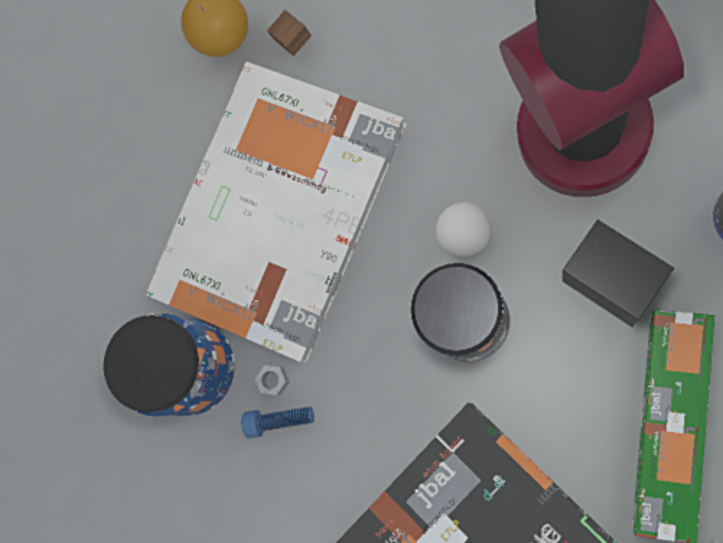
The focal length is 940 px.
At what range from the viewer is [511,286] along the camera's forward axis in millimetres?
846

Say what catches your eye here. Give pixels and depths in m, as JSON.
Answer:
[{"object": "jar", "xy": [168, 366], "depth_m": 0.798}, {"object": "bolt", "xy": [274, 420], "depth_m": 0.855}, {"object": "box", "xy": [673, 426], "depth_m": 0.765}, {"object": "block", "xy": [289, 32], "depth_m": 0.897}]

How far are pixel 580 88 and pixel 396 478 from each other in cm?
37.2

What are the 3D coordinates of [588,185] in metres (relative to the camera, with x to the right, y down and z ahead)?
(0.196, -0.074, 0.810)

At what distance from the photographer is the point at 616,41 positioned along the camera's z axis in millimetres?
559

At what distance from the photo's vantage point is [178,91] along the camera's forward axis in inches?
37.08

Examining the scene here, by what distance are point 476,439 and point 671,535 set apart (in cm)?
17.4

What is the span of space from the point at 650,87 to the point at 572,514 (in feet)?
1.169

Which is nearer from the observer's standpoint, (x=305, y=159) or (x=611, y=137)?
(x=611, y=137)

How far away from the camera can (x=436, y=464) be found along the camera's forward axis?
2.652ft

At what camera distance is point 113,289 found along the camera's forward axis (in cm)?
92.6

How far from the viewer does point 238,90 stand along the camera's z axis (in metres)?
0.905

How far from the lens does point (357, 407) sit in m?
0.859

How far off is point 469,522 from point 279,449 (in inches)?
7.43

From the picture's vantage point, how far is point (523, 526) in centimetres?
78.6

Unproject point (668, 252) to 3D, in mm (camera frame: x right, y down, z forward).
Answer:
(271, -17, 821)
